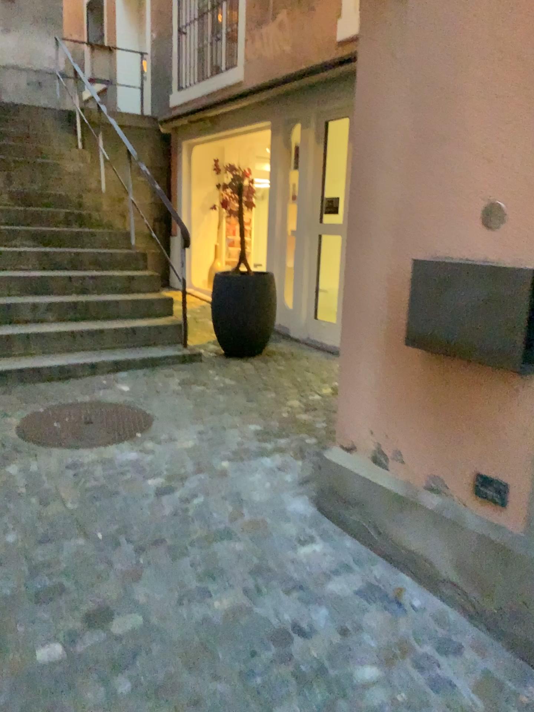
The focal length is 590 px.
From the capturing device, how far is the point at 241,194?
185 inches

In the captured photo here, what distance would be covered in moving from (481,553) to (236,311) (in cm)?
309

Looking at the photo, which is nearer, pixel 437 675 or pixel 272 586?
pixel 437 675

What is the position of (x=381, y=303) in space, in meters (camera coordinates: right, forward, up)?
(0.41, 2.13, 0.16)

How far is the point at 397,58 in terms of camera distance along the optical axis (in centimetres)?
196

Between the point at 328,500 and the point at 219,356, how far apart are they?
2464mm

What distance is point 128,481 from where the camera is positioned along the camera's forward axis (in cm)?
268

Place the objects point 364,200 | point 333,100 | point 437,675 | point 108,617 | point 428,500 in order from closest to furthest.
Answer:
point 437,675 < point 108,617 < point 428,500 < point 364,200 < point 333,100

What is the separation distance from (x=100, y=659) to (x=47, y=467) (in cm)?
132

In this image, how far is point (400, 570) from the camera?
2.08 meters

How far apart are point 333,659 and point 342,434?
835 millimetres

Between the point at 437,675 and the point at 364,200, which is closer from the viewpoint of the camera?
the point at 437,675

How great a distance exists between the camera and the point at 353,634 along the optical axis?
1.80 metres

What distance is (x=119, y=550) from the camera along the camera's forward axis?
2.15 meters

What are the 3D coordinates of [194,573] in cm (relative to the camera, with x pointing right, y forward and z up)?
(-25, 205, -78)

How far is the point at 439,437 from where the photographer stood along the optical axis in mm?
1945

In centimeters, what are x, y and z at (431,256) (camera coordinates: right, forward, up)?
(53, 191, 30)

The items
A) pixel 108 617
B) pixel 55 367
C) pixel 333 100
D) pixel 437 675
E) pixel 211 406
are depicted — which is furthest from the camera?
pixel 333 100

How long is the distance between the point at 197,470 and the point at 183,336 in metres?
2.20

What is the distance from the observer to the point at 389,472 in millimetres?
2162

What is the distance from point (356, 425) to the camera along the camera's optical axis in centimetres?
226

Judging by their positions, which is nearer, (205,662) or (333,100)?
(205,662)

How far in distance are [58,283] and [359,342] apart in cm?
346
